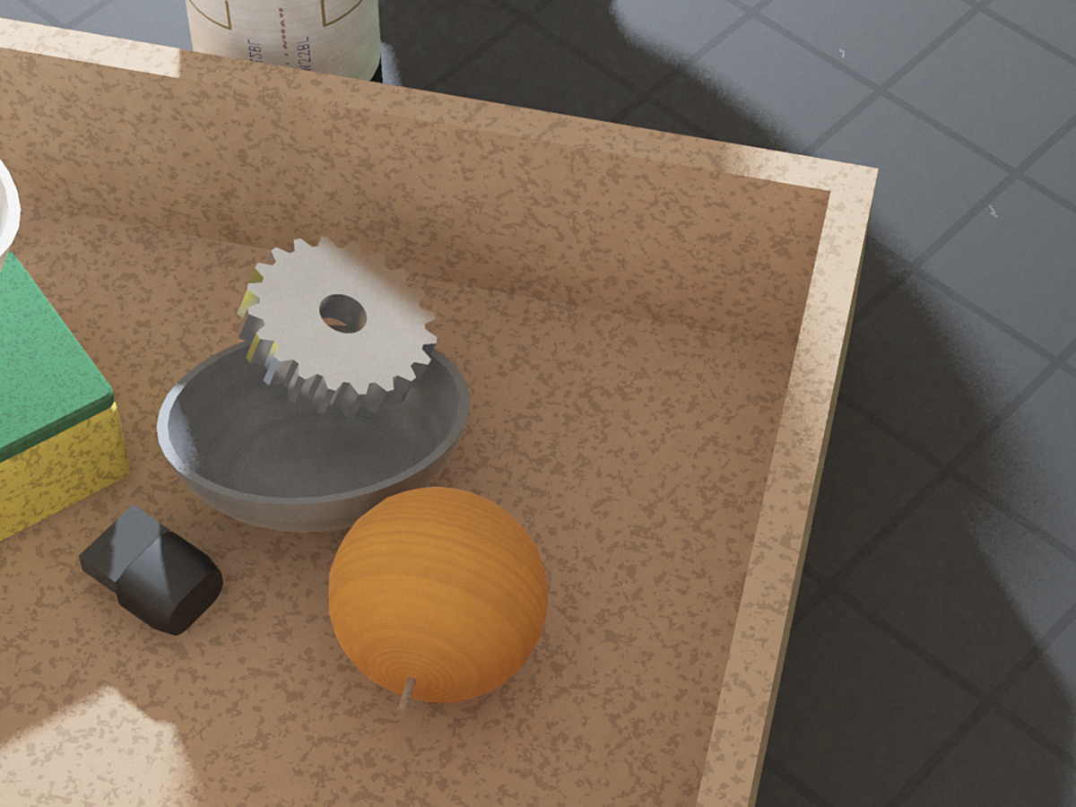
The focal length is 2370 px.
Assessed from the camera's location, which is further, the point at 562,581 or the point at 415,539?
the point at 562,581

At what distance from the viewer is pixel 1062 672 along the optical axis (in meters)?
0.671

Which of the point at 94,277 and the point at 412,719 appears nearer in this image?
the point at 412,719

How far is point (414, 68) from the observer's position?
0.819 meters

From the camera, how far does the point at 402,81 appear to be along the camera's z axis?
0.815 meters

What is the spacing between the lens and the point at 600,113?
2.644 ft

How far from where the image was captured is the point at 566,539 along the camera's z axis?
2.279 feet

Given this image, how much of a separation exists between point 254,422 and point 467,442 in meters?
0.065

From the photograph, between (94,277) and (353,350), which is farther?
(94,277)

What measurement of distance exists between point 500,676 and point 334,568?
0.053 metres

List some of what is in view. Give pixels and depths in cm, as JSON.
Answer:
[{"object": "plug", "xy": [153, 572], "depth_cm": 66.7}]

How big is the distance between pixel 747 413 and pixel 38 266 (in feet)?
0.761

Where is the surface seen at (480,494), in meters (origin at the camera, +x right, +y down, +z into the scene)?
(-0.017, 0.027, 0.705)

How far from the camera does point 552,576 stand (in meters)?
0.687

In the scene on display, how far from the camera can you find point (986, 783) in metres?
0.649

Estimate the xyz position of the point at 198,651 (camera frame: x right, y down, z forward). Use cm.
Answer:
(-9.6, 7.0, 67.1)

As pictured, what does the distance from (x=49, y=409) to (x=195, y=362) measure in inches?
2.82

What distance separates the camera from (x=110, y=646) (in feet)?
2.204
